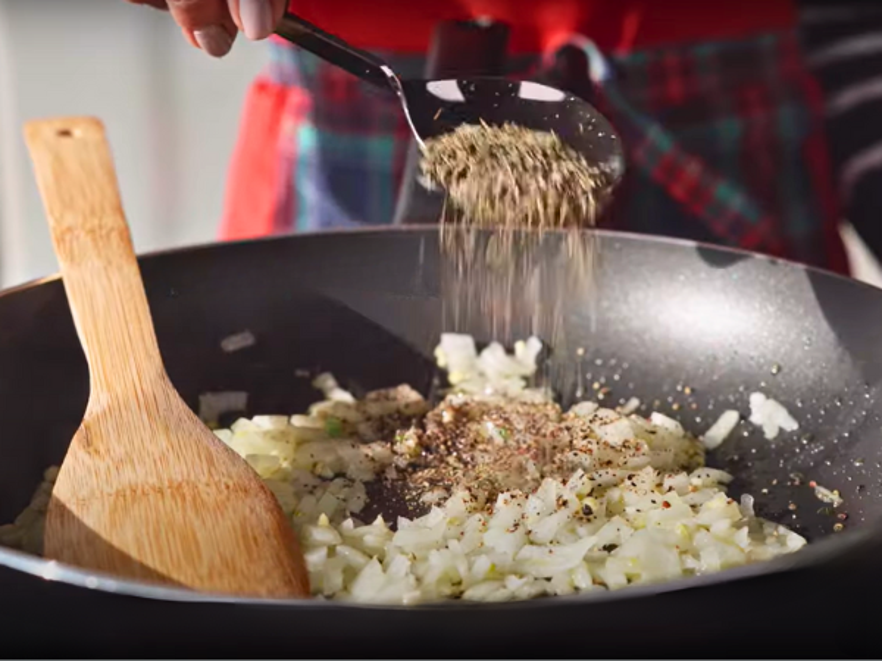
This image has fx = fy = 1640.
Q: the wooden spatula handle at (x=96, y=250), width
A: 1.0 inches
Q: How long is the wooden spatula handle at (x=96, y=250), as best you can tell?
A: 3.9 inches
